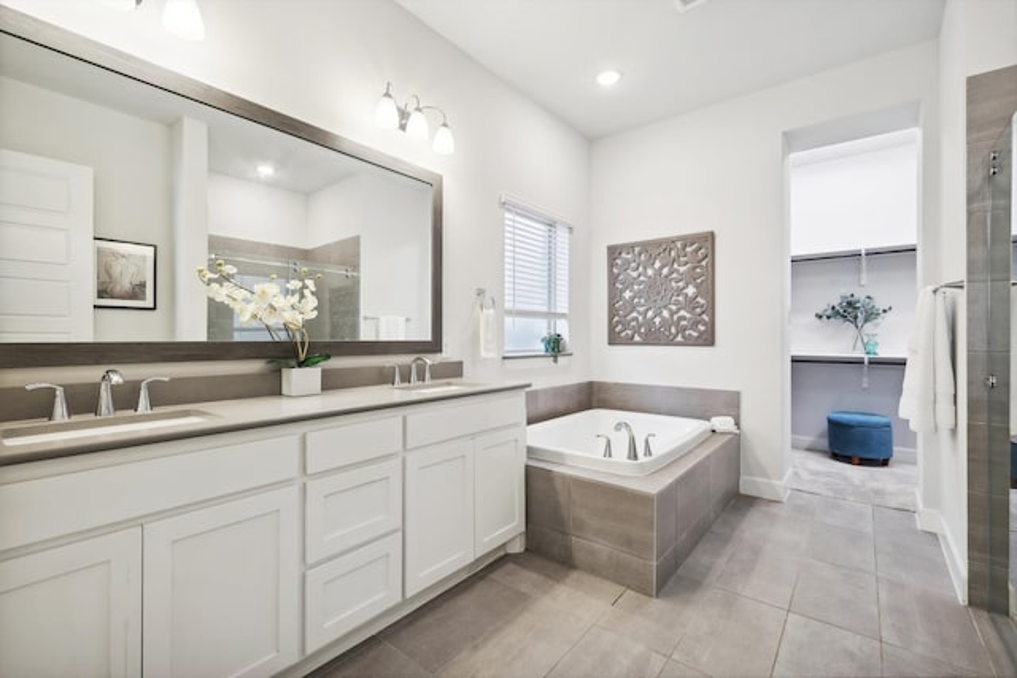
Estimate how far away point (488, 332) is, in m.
2.838
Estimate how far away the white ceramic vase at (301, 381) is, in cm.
189.8
